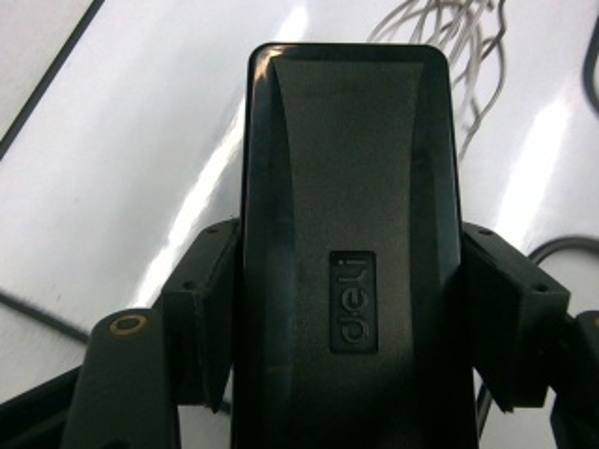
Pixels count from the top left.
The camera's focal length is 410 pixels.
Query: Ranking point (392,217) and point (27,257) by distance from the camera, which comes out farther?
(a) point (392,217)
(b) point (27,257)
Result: (b) point (27,257)
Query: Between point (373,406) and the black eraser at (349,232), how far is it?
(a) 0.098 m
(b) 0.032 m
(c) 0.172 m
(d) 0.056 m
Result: (b) 0.032 m
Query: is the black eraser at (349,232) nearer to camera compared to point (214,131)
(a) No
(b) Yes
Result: (b) Yes
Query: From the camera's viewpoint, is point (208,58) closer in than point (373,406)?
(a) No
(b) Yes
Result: (a) No
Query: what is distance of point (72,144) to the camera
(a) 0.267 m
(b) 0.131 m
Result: (b) 0.131 m
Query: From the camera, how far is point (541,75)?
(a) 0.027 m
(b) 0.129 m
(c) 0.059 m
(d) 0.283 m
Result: (b) 0.129 m
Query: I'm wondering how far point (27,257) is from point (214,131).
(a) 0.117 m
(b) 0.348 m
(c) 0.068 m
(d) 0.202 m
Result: (c) 0.068 m
